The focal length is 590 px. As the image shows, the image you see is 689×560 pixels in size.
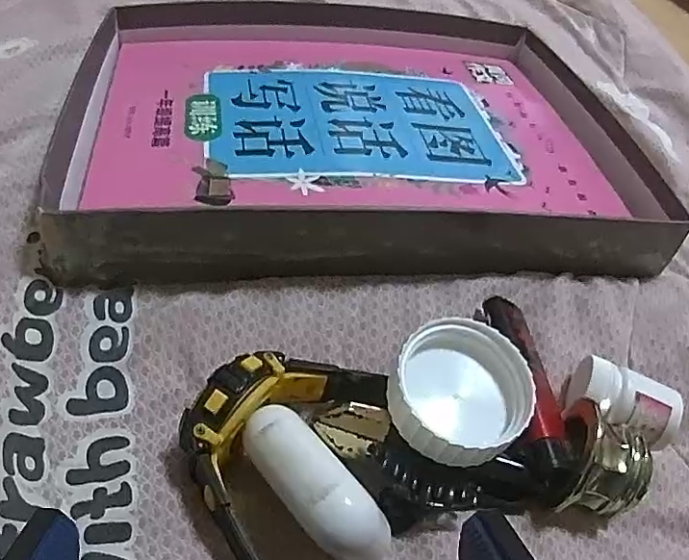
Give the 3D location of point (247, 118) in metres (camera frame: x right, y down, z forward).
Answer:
(-0.051, -0.090, 0.318)

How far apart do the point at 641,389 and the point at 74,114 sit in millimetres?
288

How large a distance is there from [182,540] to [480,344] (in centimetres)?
12.4

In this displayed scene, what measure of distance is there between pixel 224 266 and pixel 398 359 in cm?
8.5

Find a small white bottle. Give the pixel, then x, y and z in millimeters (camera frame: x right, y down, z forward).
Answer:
(631, 398), at (115, 43, 212)

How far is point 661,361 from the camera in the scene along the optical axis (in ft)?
0.80

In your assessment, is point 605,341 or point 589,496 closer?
point 589,496

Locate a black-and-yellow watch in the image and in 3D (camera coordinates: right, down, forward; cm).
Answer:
[232,408], at (-3.5, 4.0, 18.1)

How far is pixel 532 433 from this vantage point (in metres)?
0.20

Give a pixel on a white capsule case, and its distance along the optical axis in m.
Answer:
(318,485), 0.162 m

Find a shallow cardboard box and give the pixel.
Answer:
(343, 256)

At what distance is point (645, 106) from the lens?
1.474ft

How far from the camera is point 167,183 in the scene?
10.67 inches

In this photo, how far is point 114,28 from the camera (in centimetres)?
35.4

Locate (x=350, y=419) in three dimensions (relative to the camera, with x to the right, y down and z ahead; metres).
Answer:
(0.003, 0.048, 0.202)

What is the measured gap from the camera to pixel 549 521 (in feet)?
0.65

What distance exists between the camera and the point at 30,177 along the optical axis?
0.875 feet

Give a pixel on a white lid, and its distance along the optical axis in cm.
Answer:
(463, 398), 20.0 cm

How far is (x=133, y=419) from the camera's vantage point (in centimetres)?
19.6

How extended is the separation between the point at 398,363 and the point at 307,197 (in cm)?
11.1

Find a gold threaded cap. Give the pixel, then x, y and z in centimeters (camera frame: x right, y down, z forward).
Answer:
(607, 480), at (9.5, 6.7, 18.6)

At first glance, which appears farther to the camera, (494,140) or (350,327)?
(494,140)

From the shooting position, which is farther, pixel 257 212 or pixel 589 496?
pixel 257 212
